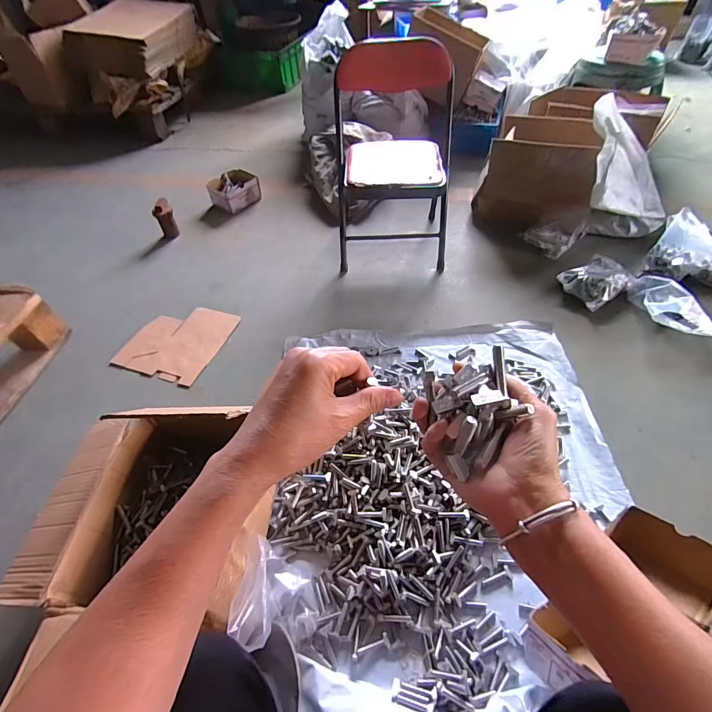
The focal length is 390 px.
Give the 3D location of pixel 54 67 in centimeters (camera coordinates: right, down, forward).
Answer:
(-151.2, -144.7, 197.8)

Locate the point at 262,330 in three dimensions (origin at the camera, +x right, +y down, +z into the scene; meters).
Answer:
(-0.267, -0.073, 1.120)

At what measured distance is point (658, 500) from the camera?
2.554 feet

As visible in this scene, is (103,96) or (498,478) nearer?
(498,478)

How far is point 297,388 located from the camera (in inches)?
9.96

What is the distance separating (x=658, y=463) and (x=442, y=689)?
1.983 feet

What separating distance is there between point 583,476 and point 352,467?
0.464 meters

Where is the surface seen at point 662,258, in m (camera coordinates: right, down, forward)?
(0.838, -0.266, 1.076)

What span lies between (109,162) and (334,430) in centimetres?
248.9

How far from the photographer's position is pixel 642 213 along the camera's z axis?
124.3 centimetres

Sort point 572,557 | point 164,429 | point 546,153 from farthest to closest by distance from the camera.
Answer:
1. point 546,153
2. point 164,429
3. point 572,557

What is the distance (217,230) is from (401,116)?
35.49 inches

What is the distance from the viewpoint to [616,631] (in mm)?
220

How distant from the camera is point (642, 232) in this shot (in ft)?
4.224

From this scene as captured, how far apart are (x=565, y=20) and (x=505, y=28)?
0.248m

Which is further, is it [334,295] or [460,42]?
[460,42]

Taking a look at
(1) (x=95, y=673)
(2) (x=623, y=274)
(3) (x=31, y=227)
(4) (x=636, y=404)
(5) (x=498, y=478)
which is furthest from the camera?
(3) (x=31, y=227)

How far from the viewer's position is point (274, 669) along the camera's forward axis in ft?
1.863

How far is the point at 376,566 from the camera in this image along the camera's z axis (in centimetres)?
66.6

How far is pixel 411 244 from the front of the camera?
131.1cm

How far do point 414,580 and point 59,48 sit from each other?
9.218 feet

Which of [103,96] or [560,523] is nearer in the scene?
[560,523]

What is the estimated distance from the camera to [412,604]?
2.122 ft
